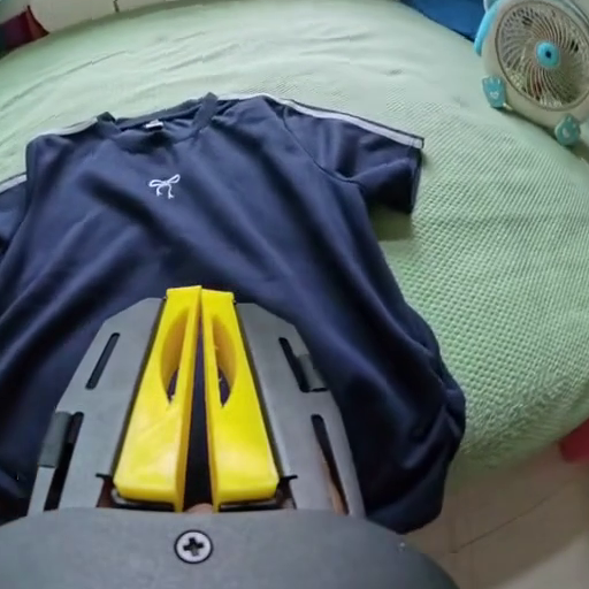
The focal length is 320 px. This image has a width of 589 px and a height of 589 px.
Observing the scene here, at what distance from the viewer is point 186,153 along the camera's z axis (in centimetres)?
41.0

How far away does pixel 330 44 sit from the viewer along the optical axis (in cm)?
69.4

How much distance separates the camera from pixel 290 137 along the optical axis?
40.6 centimetres

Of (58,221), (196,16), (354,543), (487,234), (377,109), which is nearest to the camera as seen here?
(354,543)

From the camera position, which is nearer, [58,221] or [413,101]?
[58,221]

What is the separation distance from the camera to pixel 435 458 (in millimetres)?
250

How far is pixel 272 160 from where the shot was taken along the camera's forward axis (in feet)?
1.269

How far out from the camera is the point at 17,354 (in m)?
0.245

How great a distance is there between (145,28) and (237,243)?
111.2 cm

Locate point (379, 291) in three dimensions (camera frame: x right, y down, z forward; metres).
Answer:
(0.081, -0.003, 0.307)

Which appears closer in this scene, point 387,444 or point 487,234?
point 387,444

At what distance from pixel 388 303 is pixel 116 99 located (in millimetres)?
616

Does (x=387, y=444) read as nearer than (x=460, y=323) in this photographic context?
Yes

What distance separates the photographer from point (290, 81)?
1.778ft

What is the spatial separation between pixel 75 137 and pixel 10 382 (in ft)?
1.318

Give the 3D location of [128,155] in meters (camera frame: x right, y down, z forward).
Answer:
(-0.238, -0.214, 0.411)

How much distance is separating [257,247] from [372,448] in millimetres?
221

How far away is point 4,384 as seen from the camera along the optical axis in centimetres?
22.9

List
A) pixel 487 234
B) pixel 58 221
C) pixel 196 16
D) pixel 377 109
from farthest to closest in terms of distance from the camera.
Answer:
pixel 196 16, pixel 377 109, pixel 487 234, pixel 58 221

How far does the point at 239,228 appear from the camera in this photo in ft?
1.143

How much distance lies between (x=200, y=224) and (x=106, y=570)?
1.157ft

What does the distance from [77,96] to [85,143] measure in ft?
0.906

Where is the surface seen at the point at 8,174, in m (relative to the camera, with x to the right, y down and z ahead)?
(-0.482, -0.224, 0.387)
